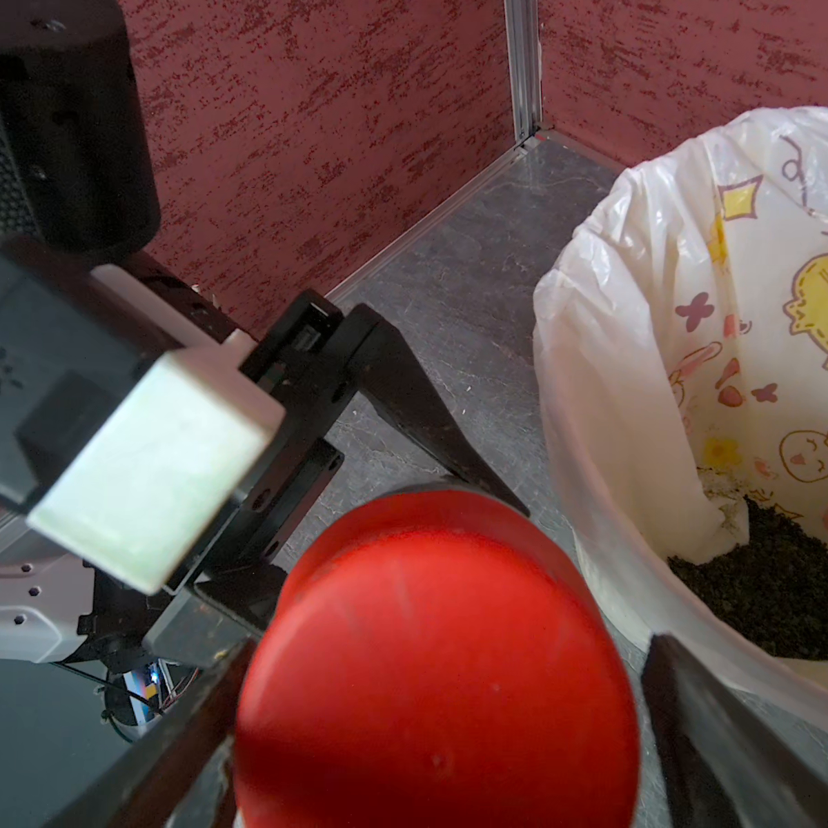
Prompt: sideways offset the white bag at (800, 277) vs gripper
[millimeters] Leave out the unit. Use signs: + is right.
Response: +189

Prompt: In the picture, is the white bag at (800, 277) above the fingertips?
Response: yes

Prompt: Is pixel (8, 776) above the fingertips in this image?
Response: no

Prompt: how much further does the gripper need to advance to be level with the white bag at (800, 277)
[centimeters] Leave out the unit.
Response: 19.4

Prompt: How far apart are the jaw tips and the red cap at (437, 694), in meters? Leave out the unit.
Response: 0.026

